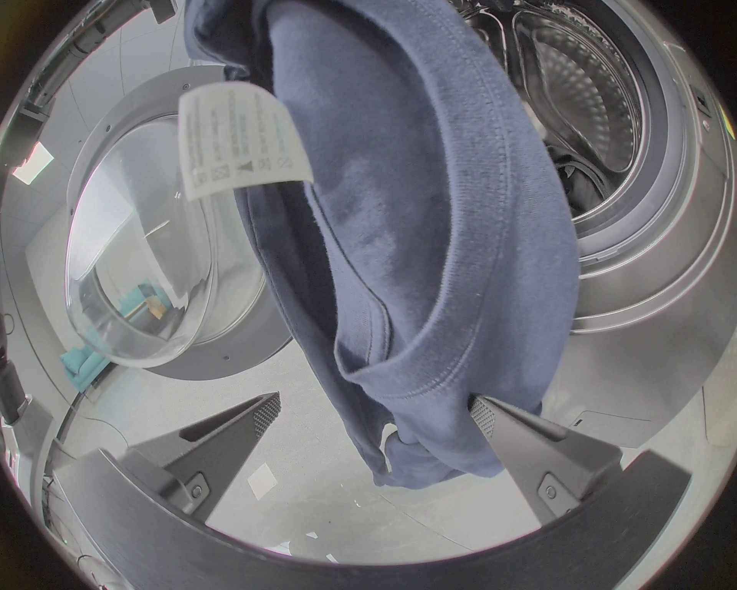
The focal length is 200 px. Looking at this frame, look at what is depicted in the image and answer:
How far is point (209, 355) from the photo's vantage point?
0.226 m

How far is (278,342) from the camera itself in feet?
0.892

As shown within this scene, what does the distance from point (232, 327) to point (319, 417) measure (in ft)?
1.054

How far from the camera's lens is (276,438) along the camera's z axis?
391 mm

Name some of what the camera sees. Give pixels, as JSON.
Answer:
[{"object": "cloth", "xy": [430, 230]}, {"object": "round glass door", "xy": [137, 253]}]

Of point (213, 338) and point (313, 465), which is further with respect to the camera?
point (313, 465)

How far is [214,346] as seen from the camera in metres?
0.227

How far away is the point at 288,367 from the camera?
60.4 centimetres

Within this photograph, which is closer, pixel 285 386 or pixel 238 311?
pixel 238 311

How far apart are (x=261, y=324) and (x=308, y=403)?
324mm

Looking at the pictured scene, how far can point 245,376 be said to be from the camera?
2.039 ft

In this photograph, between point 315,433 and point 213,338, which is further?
point 315,433

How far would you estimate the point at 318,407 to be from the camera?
17.64 inches

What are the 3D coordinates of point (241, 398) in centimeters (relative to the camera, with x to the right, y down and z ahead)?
(-41.7, 34.3, 53.4)

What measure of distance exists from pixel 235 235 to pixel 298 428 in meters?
0.451

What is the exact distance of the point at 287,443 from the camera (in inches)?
14.76

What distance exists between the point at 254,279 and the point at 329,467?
377 millimetres

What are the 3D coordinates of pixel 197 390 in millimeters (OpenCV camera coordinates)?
(-722, 404, 616)
